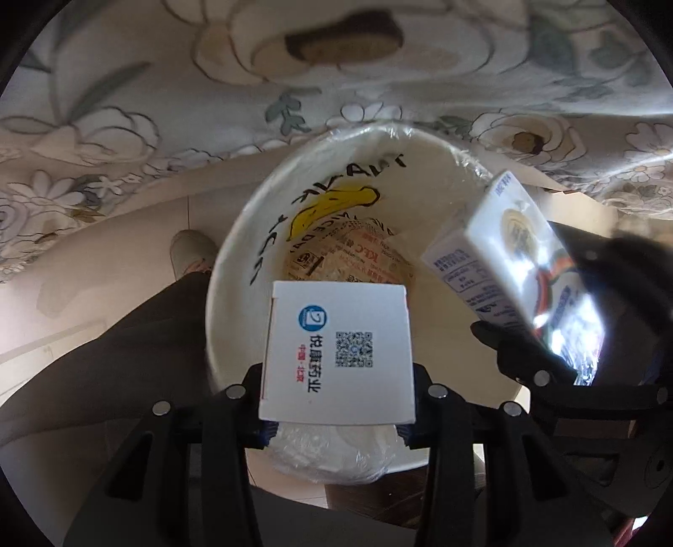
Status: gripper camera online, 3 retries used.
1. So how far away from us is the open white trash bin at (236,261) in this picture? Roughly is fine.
About 146 mm from the camera.
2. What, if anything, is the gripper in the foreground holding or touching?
It is holding a small white box with a QR code and Chinese writing on it.
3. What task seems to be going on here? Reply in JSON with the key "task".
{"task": "dropping small boxes into a lined trash bin"}
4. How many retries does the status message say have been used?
The status message says 3 retries have been used.
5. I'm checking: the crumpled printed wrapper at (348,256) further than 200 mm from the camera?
yes
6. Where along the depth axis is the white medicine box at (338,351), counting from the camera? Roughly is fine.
It's 69 mm away.
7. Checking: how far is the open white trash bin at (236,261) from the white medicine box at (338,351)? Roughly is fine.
Roughly 104 mm in a straight line.
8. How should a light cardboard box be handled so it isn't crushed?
Grip it gently by two opposite sides, using only enough force to stop it slipping.
